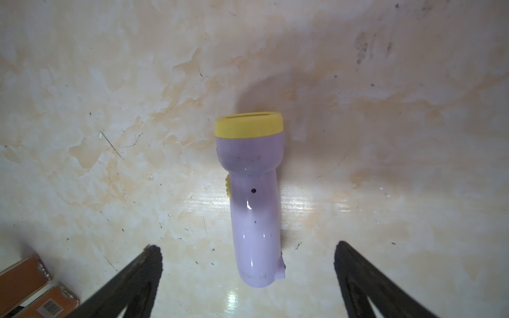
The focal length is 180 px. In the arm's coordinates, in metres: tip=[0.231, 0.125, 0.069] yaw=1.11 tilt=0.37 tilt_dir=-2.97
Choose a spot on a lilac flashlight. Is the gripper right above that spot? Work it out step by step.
Lilac flashlight: at (253, 198)
Spot straight below the gripper: (258, 226)
Offset right in the picture ≈ -0.003 m
Offset up in the picture ≈ 0.019 m
Picture right, in the arm's axes = (cos(yaw), sin(yaw)) = (cos(1.11), sin(1.11)) = (0.445, 0.896)
Picture up, in the arm's axes = (-sin(yaw), cos(yaw)) = (-0.896, 0.445)
Move = offset right × picture right + offset up × picture up = -0.003 × (0.445, 0.896) + 0.019 × (-0.896, 0.445) = (-0.018, 0.006) m
Goal = tip + move = (0.231, 0.125) + (-0.018, 0.006) = (0.213, 0.131) m
Distance to move = √((-0.018)² + 0.006²) = 0.019 m
Lined up (within 0.02 m)? 0.019 < 0.02, so yes
